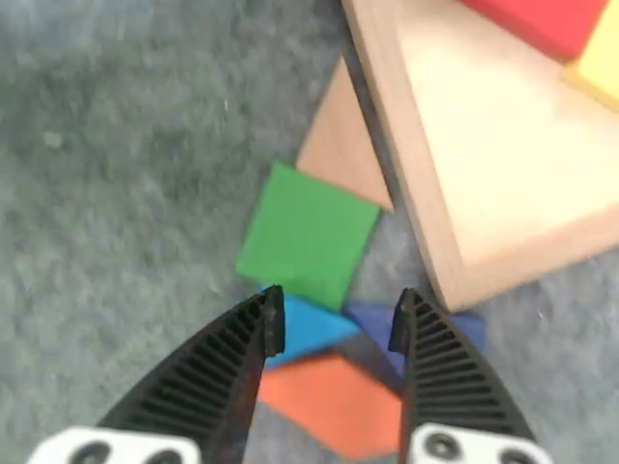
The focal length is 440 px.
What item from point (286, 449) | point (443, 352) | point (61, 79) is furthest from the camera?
point (286, 449)

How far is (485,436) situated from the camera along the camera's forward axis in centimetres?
7.6

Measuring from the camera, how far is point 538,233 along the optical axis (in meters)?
0.154

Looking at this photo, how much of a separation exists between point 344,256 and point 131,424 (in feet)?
0.269

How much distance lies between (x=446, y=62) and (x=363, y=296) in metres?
0.082

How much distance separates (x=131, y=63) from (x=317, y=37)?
5.8 centimetres

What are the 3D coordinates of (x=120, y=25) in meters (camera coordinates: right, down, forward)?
(-0.055, -0.060, 0.132)

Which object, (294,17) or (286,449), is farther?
(286,449)

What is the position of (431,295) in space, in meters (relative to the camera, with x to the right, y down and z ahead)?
(0.045, 0.024, 0.156)

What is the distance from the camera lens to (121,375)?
0.482ft

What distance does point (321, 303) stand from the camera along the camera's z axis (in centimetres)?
14.4

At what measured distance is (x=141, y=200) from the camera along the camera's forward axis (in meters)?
0.140

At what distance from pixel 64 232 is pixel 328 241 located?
0.083 meters

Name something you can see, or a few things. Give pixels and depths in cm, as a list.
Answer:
- tray [398,145]: 13.9 cm

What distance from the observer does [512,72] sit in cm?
14.6

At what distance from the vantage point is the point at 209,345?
101 mm

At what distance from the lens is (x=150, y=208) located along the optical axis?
0.140m

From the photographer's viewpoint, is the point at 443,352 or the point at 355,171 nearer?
the point at 443,352
